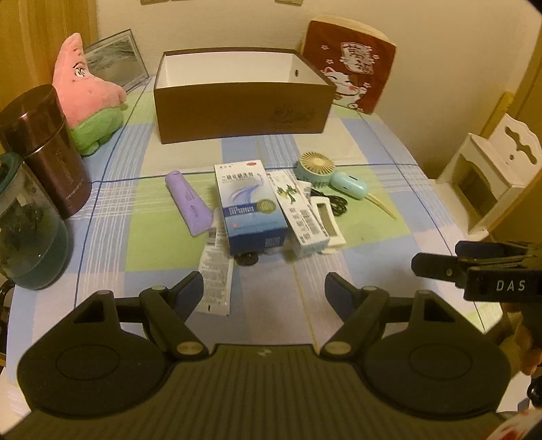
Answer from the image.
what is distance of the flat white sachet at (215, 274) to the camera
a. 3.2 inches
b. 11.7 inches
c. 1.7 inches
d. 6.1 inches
b.
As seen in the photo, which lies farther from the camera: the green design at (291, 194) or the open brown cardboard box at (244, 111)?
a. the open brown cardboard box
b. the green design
a.
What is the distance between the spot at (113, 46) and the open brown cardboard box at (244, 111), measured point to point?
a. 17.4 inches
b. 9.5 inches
a.
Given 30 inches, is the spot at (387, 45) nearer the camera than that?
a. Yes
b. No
a.
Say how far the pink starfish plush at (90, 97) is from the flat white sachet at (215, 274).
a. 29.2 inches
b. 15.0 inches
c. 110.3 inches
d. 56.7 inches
b.
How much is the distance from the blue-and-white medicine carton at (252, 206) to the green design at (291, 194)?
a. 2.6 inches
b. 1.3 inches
a.
